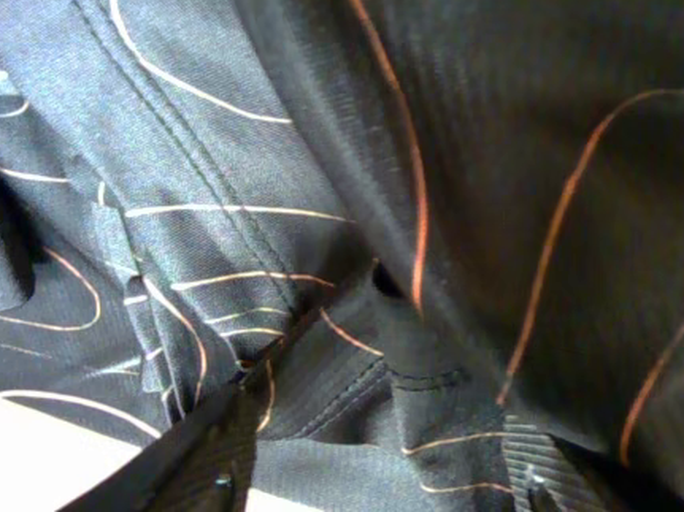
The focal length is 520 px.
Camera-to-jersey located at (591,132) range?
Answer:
About 0.068m from the camera.
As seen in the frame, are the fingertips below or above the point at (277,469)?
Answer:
In the frame, the fingertips are above the point at (277,469).
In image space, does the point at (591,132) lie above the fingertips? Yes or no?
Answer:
Yes.
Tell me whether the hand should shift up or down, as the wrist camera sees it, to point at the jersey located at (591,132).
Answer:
Head up to aim at the jersey located at (591,132).
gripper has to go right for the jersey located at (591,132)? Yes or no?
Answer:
yes
